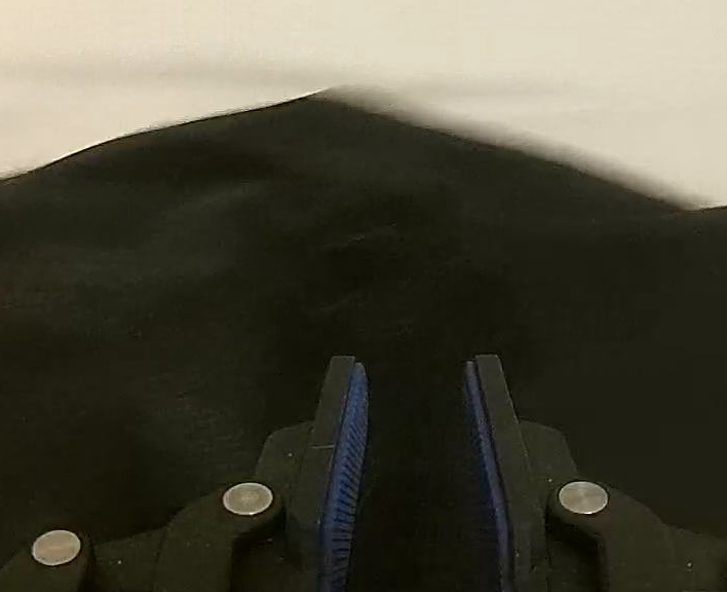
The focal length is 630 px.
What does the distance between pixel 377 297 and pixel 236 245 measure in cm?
4.4

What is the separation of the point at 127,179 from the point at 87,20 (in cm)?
9.5

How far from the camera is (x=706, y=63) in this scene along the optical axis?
15.33 inches

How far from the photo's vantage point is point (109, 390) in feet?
0.494

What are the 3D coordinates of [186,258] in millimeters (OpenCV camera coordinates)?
(-49, -10, 173)

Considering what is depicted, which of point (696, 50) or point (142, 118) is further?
point (696, 50)

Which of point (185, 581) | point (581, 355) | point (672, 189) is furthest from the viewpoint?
point (672, 189)

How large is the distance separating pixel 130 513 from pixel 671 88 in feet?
1.220

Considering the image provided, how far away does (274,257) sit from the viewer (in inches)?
7.19

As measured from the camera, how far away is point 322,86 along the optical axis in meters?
0.249

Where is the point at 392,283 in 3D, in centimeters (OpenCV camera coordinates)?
(0.9, -0.4, 19.4)

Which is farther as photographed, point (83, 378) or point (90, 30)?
point (90, 30)

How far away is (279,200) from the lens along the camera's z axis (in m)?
0.191

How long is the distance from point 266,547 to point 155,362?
9.0 centimetres

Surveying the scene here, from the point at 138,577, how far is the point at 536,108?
0.277 meters

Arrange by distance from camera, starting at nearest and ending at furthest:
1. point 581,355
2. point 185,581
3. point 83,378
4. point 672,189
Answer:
point 185,581
point 83,378
point 581,355
point 672,189

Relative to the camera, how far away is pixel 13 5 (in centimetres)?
21.1

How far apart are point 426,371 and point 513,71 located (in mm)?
182

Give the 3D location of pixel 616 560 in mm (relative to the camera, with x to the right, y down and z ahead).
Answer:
(29, 32, 68)

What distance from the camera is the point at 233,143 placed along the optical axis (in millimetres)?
195

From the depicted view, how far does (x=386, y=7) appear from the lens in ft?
0.931

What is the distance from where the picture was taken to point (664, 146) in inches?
12.72

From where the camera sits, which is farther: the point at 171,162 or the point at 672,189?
the point at 672,189
